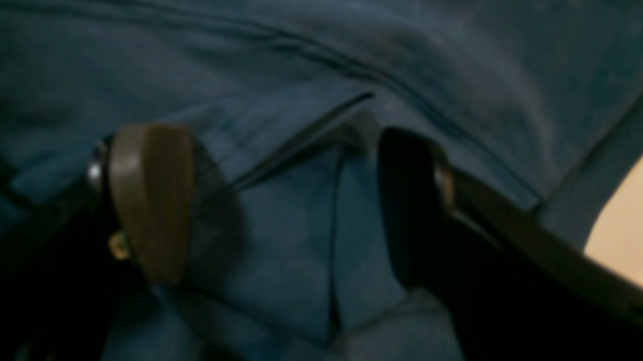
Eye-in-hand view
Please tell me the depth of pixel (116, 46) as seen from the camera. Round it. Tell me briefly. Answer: About 4 inches from the camera.
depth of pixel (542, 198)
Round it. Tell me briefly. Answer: Around 4 inches.
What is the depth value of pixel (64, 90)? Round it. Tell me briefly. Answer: The depth is 4 inches.
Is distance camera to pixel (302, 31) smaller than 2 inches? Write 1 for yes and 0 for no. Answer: 0
